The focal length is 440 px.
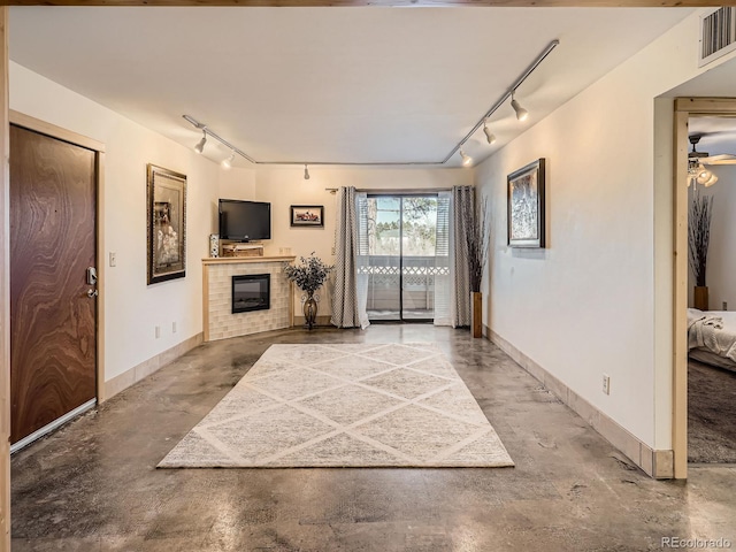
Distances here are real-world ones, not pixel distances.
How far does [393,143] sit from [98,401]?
3.80m

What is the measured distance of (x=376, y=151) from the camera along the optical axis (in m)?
5.39

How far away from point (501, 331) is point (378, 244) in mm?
2560

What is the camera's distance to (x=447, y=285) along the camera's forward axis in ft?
22.8

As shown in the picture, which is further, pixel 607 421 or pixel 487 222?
pixel 487 222

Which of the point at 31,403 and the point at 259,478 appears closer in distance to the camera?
the point at 259,478

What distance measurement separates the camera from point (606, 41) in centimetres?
242

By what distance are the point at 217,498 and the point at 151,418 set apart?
4.42 ft

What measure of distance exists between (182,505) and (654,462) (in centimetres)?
246

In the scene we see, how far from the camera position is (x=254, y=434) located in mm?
2889

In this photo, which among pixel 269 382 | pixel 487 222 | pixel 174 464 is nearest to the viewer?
pixel 174 464

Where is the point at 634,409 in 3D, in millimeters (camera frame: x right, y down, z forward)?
(1560, 785, 2578)

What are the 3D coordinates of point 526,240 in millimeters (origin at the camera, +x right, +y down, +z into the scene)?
(1556, -345, 4328)

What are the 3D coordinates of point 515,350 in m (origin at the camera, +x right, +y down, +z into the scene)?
(1.63, 0.82, 4.85)

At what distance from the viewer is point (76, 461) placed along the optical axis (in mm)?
2570

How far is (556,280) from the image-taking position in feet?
12.3

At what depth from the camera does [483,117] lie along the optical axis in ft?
13.0

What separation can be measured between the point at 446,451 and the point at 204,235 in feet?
14.7

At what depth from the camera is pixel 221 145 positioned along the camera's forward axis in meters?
5.13

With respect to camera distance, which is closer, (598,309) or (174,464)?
(174,464)

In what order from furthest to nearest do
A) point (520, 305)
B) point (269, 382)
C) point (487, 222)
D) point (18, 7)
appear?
point (487, 222) > point (520, 305) > point (269, 382) > point (18, 7)

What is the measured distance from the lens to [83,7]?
208cm

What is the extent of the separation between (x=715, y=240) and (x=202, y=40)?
270 inches
